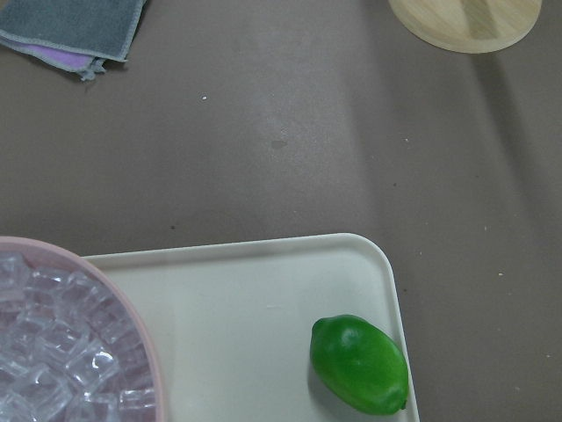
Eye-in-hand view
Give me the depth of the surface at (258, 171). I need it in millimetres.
Roughly 344 millimetres.
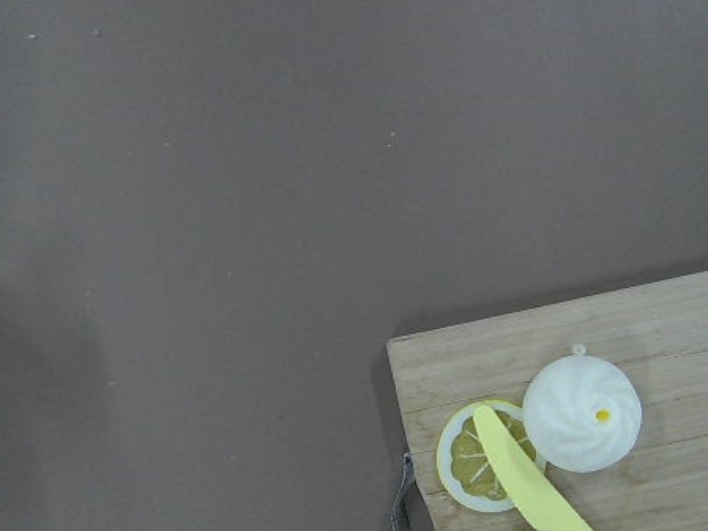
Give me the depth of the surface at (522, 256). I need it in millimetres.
Roughly 414 millimetres.
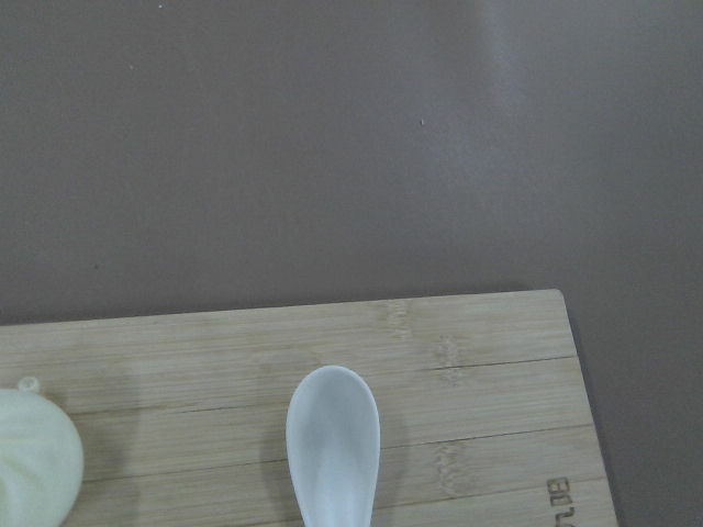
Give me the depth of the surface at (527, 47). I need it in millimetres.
Roughly 318 millimetres.
